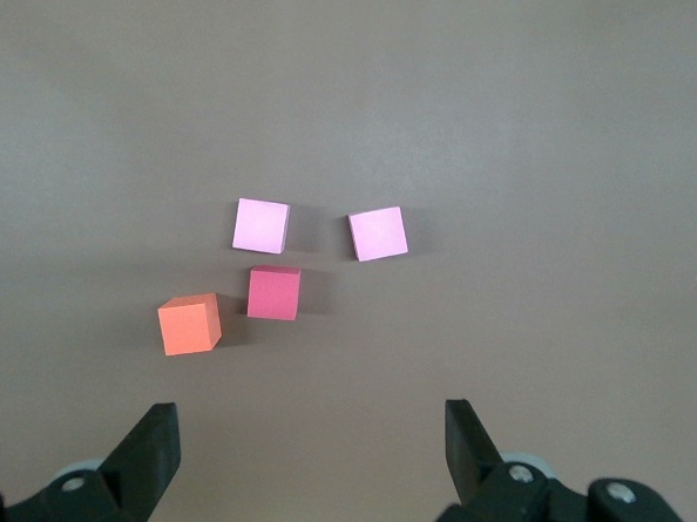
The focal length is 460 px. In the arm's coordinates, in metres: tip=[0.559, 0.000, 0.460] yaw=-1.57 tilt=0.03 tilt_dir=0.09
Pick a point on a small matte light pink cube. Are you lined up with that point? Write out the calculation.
Small matte light pink cube: pixel (378, 231)
Where the gripper would land: (333, 257)
Error right in the image ~ 0.057 m
Error up in the image ~ 0.038 m
Image right, in the arm's axes = (cos(yaw), sin(yaw)) = (cos(-1.57), sin(-1.57)) = (0.001, -1.000)
Image up, in the arm's axes = (-sin(yaw), cos(yaw)) = (1.000, 0.001)
Move = error right * image right + error up * image up = 0.057 * (0.001, -1.000) + 0.038 * (1.000, 0.001) = (0.038, -0.057) m
New position = tip + move = (0.559, 0.000) + (0.038, -0.057) = (0.597, -0.057) m
Length of the move = sqrt(0.038**2 + (-0.057)**2) = 0.069 m
Lined up (within 0.02 m)? 0.069 >= 0.02, so no
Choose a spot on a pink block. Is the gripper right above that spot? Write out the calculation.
Pink block: pixel (273, 284)
Where the gripper would land: (333, 257)
Error right in the image ~ -0.073 m
Error up in the image ~ -0.027 m
Image right, in the arm's axes = (cos(yaw), sin(yaw)) = (cos(-1.57), sin(-1.57)) = (0.001, -1.000)
Image up, in the arm's axes = (-sin(yaw), cos(yaw)) = (1.000, 0.001)
Move = error right * image right + error up * image up = -0.073 * (0.001, -1.000) + (-0.027) * (1.000, 0.001) = (-0.027, 0.073) m
New position = tip + move = (0.559, 0.000) + (-0.027, 0.073) = (0.532, 0.073) m
Length of the move = sqrt((-0.027)**2 + 0.073**2) = 0.078 m
Lined up (within 0.02 m)? 0.078 >= 0.02, so no
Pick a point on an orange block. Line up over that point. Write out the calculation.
Orange block: pixel (190, 319)
Where the gripper would land: (333, 257)
Error right in the image ~ -0.177 m
Error up in the image ~ -0.070 m
Image right, in the arm's axes = (cos(yaw), sin(yaw)) = (cos(-1.57), sin(-1.57)) = (0.001, -1.000)
Image up, in the arm's axes = (-sin(yaw), cos(yaw)) = (1.000, 0.001)
Move = error right * image right + error up * image up = -0.177 * (0.001, -1.000) + (-0.070) * (1.000, 0.001) = (-0.070, 0.177) m
New position = tip + move = (0.559, 0.000) + (-0.070, 0.177) = (0.489, 0.177) m
Length of the move = sqrt((-0.070)**2 + 0.177**2) = 0.190 m
Lined up already (within 0.02 m)? 0.190 >= 0.02, so no
